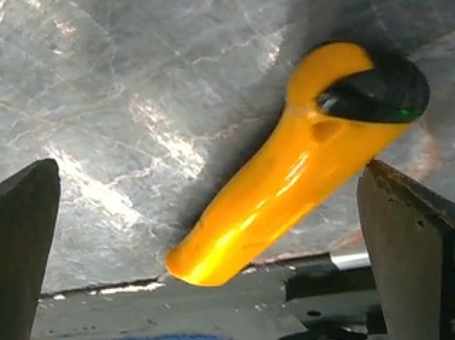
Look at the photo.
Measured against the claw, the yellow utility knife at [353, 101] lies right.
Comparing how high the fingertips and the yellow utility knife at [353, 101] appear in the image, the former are lower.
